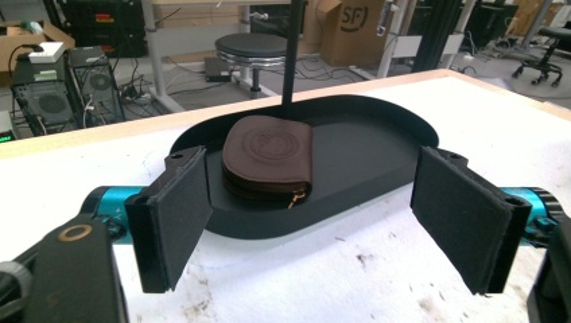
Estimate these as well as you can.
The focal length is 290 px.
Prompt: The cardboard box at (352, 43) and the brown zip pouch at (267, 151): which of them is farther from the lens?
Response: cardboard box

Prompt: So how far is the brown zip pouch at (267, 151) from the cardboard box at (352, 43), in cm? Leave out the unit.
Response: 240.9

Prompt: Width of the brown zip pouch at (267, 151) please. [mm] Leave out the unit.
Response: 84

